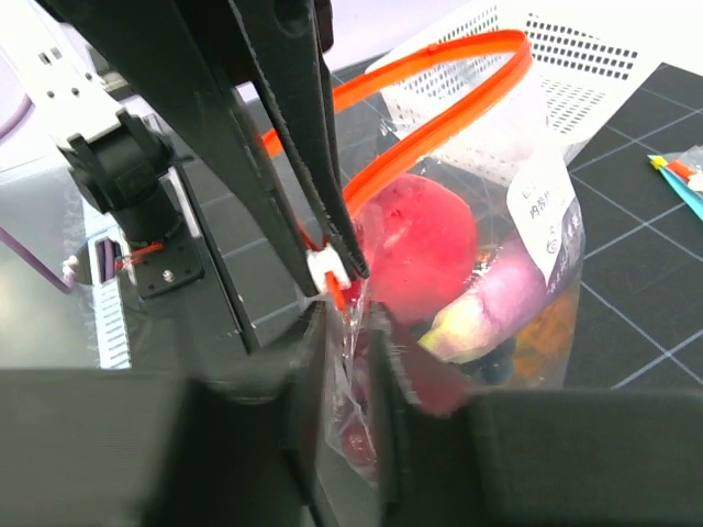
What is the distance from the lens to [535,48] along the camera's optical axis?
0.658 metres

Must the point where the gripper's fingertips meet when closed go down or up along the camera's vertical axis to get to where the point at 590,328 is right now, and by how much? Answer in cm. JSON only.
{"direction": "down", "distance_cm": 3.8}

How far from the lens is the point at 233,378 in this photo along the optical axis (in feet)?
0.261

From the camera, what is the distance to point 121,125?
1.291 ft

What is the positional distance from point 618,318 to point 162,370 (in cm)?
40.7

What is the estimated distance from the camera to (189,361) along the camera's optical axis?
0.391 metres

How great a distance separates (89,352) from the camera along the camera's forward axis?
0.410 meters

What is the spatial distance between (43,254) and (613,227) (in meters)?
0.645

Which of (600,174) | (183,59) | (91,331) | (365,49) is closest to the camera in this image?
(183,59)

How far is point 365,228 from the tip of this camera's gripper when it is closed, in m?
0.034

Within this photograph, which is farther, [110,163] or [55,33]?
[110,163]

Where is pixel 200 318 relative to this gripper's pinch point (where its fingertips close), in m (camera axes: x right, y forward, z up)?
(-0.148, 0.273, -0.037)

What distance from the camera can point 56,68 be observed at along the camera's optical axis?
0.350 m

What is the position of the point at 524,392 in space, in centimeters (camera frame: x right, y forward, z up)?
(1.4, 3.5, -1.0)

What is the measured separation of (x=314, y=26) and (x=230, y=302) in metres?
0.372

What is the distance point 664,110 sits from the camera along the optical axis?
55.6 cm

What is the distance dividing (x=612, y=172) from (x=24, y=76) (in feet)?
1.907

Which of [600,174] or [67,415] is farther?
[600,174]

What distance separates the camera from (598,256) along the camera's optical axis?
0.415 meters

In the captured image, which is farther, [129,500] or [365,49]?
[365,49]

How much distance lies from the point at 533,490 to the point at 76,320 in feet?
1.667

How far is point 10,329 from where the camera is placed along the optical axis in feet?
1.444

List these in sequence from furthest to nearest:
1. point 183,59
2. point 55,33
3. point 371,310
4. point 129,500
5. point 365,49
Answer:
point 365,49 → point 55,33 → point 371,310 → point 183,59 → point 129,500

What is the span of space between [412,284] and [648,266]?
34.3 centimetres

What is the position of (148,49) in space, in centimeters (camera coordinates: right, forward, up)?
(-4.1, 8.5, 4.3)

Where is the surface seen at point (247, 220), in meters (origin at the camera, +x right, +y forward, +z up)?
(-0.126, 0.513, 0.051)

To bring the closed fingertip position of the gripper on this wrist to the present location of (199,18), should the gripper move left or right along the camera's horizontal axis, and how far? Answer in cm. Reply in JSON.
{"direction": "left", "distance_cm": 3.0}
